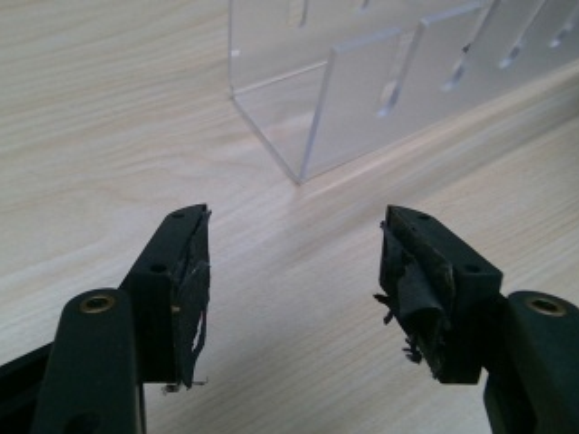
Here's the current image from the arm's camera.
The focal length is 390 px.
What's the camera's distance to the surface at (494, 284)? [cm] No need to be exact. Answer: 7 cm.
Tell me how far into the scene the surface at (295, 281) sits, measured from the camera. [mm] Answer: 156 mm.
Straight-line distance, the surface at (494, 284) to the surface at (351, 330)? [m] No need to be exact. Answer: 0.08 m.
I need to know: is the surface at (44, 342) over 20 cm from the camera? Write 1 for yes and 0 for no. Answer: 0
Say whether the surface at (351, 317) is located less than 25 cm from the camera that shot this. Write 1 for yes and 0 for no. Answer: 1
